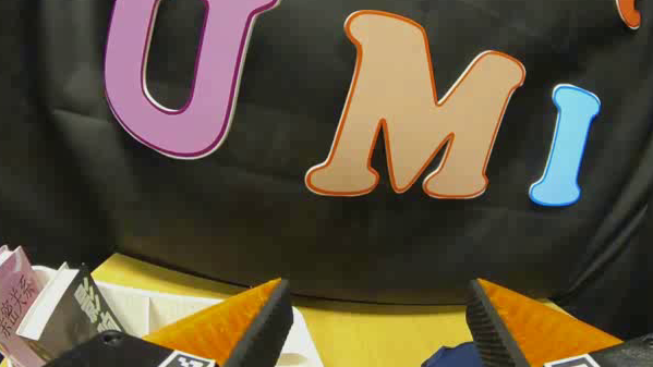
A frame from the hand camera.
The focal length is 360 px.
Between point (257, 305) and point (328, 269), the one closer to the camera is point (257, 305).
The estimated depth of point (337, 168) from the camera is 20.2 in.
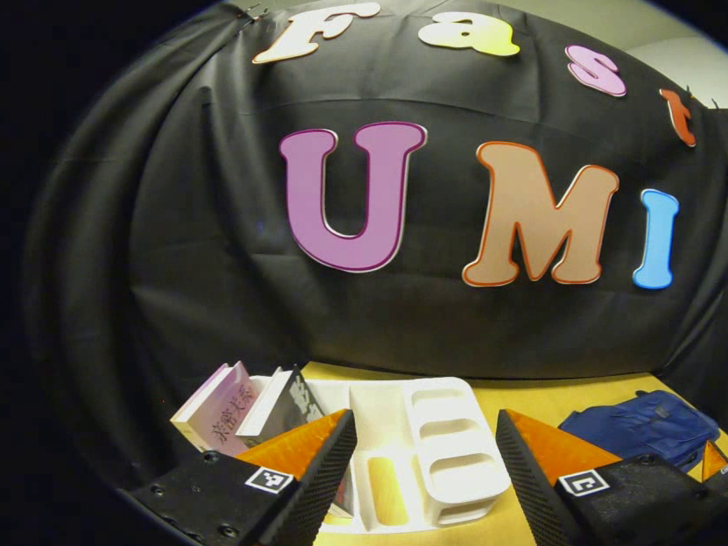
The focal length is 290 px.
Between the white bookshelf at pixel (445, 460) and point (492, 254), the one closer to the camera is the white bookshelf at pixel (445, 460).
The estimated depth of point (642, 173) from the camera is 13.2 in.
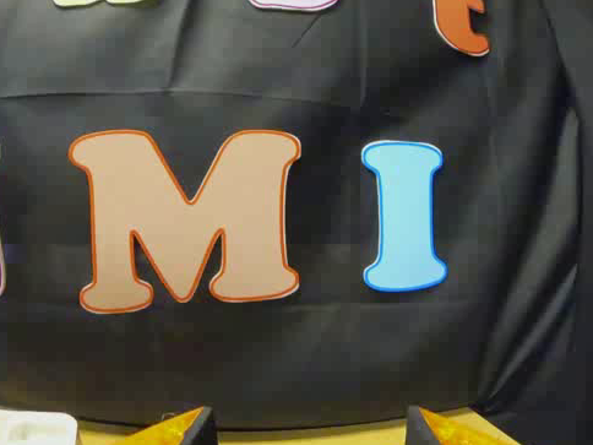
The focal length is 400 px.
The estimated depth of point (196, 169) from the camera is 23.2 in.
